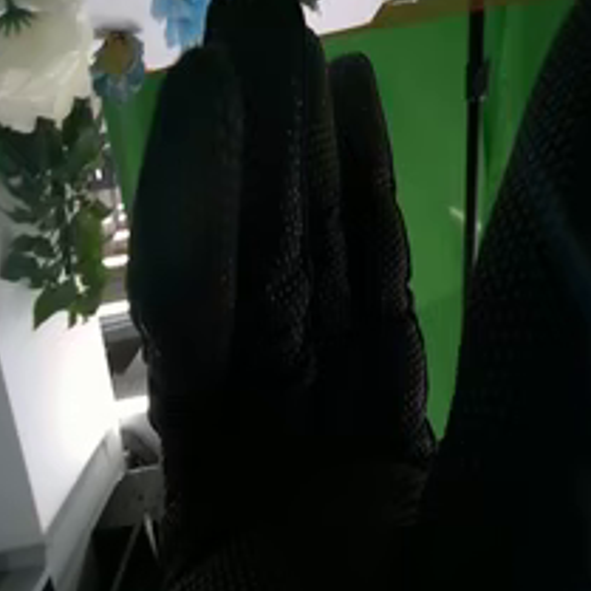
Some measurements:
Prompt: What depth does the camera see the surface at <66, 24> at?
Response: about 0.20 meters

Prompt: Which object has the greater depth, the large white flower at <41, 60> or the surface at <29, 193>?
Response: the surface at <29, 193>

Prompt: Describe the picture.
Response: A dark, textured, glove-like shape with fingers fills the middle of the view, with white and blue flowers and green leaves at the upper left and a green backdrop behind.

Prompt: Looking at this photo, is the surface at <83, 117> farther from the camera than the blue flower at <185, 12>?
Response: yes

Prompt: Need depth of the surface at <32, 154> from the camera.
Response: about 2.59 meters

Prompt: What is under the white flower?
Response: Green leaves hang down under the white flower.

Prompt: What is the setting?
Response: It looks like an indoor space with a green backdrop hung up behind.

